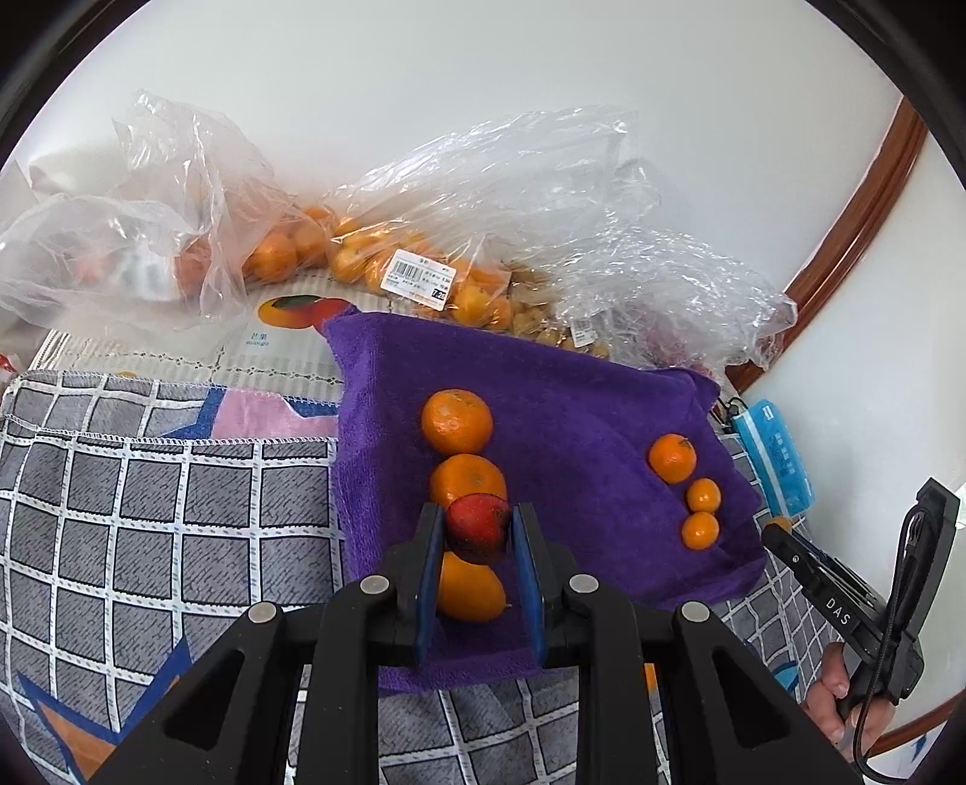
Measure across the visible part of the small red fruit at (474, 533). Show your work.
True span ≈ 2.2 cm
Endpoints: (470, 561), (481, 493)
Span in the image = √((481 − 470)² + (561 − 493)²) = 69 px
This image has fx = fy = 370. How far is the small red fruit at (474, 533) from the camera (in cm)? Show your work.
Distance from the camera = focal length × true span ÷ span in the image = 370 × 2.2 ÷ 69 = 11.8 cm
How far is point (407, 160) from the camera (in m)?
0.246
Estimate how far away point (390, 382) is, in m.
0.203
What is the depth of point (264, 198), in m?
0.176
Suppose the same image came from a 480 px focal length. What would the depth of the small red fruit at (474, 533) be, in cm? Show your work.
Distance from the camera = focal length × true span ÷ span in the image = 480 × 2.2 ÷ 69 = 15.3 cm
